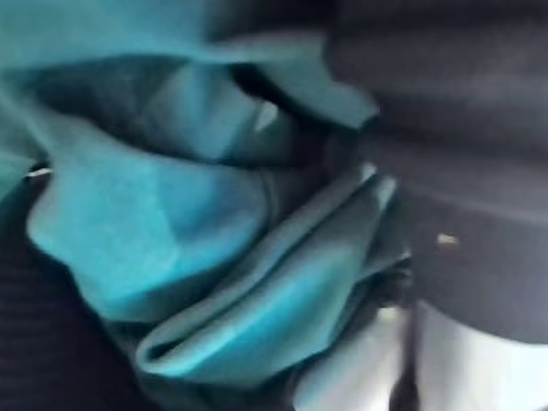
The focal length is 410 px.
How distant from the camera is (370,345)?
0.226 feet

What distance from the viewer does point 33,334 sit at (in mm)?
75

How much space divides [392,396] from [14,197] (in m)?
0.08

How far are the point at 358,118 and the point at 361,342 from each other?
0.04m

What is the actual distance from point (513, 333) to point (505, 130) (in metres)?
0.03

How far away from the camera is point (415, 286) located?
2.50 inches

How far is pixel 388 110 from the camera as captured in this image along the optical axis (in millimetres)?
54

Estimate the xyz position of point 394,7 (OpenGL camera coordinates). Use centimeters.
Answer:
(1.4, 2.4, -4.9)

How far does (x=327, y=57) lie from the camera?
5.5 cm

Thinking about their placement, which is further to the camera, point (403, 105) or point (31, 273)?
point (31, 273)

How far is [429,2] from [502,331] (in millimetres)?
44

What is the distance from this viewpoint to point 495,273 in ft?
0.17

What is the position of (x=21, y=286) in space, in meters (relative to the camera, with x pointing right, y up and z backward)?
(-0.048, -0.015, -0.078)

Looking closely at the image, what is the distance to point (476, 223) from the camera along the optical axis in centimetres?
5.1

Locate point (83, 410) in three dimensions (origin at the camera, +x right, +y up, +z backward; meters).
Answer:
(-0.034, -0.036, -0.074)

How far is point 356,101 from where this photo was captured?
7.3 centimetres

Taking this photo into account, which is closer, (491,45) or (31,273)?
(491,45)

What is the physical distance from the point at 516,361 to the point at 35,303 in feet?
0.27

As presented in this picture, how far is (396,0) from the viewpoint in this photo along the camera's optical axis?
48 millimetres

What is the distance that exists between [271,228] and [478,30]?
4.7cm
